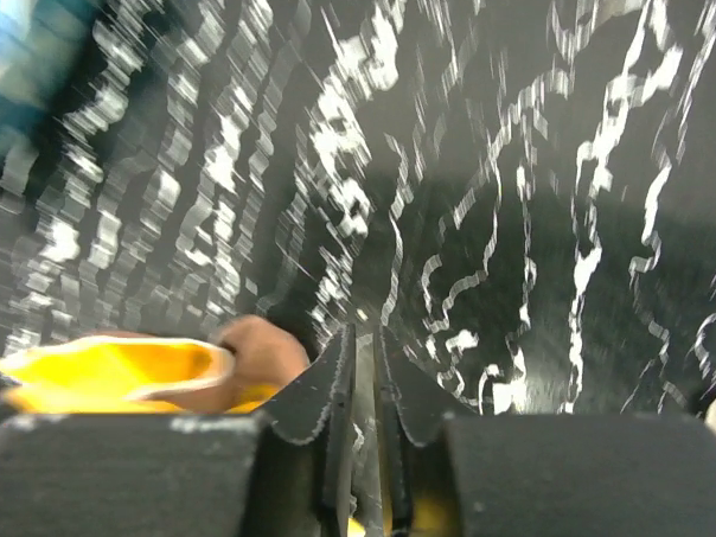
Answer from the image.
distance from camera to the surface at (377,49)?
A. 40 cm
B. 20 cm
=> A
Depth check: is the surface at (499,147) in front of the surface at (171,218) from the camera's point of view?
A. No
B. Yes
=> B
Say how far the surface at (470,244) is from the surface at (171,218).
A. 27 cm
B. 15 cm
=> A
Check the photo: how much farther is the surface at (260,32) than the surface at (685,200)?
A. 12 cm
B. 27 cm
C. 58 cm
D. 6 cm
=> A
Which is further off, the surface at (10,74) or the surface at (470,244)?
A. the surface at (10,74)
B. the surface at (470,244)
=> A
